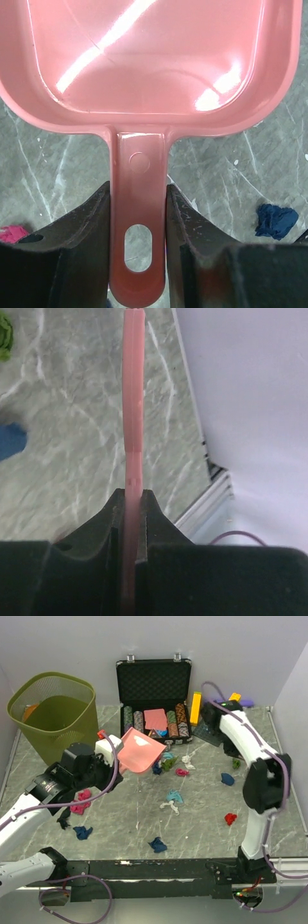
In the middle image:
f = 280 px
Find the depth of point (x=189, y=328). 14.6 inches
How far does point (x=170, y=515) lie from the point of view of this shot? 18.8 inches
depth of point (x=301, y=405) 13.0 inches
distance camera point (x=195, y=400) 18.1 inches
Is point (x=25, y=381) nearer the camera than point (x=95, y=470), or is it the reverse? Point (x=25, y=381)
